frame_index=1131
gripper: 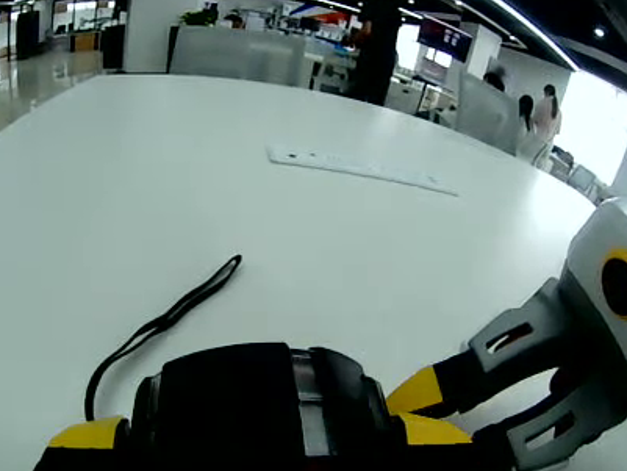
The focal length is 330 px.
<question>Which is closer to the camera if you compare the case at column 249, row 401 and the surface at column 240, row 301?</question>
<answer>the case at column 249, row 401</answer>
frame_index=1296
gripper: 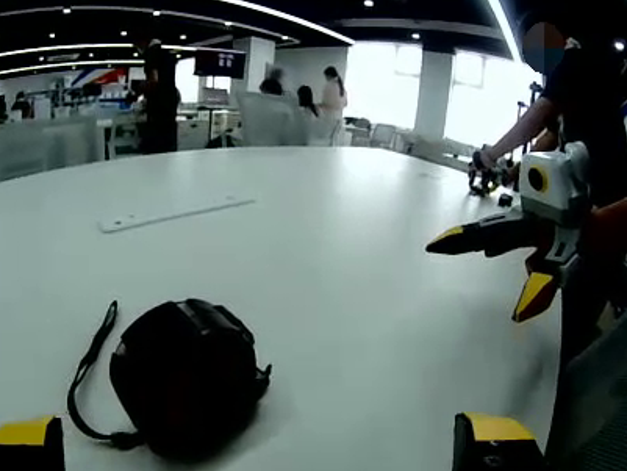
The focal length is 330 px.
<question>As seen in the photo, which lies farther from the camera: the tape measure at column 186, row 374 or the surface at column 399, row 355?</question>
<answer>the surface at column 399, row 355</answer>
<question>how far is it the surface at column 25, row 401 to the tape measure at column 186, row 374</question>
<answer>152 millimetres</answer>
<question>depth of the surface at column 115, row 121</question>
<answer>2922 millimetres</answer>
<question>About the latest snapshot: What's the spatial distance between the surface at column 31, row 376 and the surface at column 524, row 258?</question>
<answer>765 millimetres</answer>
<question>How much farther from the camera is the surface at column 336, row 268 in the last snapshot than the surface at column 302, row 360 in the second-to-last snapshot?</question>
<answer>334 millimetres</answer>
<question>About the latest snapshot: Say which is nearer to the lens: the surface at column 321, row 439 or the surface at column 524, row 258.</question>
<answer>the surface at column 321, row 439</answer>
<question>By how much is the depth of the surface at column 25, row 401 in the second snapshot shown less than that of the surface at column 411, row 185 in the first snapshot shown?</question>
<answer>315 millimetres</answer>
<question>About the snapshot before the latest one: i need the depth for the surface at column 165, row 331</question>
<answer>171 millimetres</answer>
